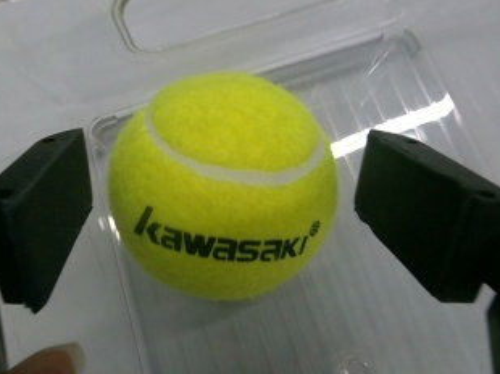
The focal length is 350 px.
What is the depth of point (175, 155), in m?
0.083
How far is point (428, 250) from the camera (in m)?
0.079
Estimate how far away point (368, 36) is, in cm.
15.5
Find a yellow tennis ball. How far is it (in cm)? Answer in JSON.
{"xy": [223, 184], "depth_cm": 7.9}
